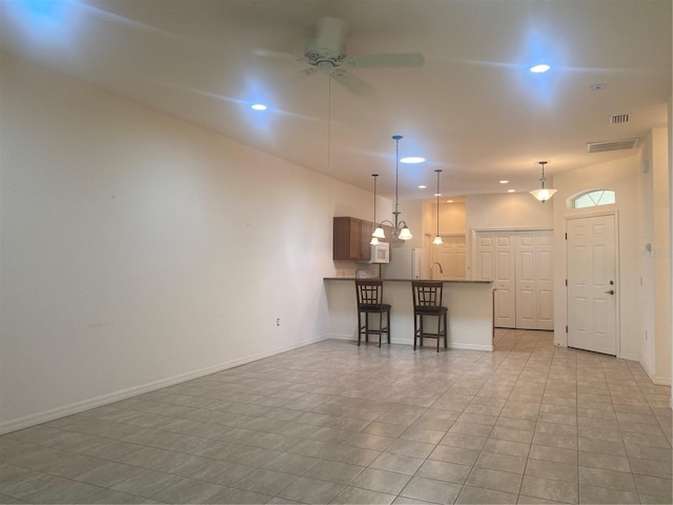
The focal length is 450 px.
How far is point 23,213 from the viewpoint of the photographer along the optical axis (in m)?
3.32

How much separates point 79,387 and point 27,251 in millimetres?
1175

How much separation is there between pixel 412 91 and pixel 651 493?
10.4 ft

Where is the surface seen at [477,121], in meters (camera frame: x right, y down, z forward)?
(1.44, -1.33, 4.55)

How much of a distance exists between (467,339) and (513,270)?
2.99 m

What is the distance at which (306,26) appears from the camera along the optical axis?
2785mm

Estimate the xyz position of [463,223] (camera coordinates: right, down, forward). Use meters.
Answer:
(3.09, -0.70, 10.91)

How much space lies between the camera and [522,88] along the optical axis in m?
3.71

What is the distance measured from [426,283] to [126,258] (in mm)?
3963

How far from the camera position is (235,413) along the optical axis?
3648mm

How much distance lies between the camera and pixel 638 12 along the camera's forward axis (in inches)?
101

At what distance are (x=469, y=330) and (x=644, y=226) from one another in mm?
2556

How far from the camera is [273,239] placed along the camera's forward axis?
241 inches

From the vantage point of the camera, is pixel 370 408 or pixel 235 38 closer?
pixel 235 38

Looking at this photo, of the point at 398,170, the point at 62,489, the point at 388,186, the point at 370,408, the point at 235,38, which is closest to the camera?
the point at 62,489

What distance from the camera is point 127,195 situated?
4074 mm

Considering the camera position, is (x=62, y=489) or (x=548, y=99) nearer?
(x=62, y=489)

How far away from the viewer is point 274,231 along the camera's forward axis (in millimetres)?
6145

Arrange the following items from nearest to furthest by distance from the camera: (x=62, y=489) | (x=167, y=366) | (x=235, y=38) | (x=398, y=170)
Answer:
1. (x=62, y=489)
2. (x=235, y=38)
3. (x=167, y=366)
4. (x=398, y=170)

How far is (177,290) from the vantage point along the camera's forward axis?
4.58m

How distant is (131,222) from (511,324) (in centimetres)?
737

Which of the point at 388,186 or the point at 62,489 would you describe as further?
the point at 388,186

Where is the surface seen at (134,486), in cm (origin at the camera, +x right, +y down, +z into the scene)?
(-110, 127, 244)
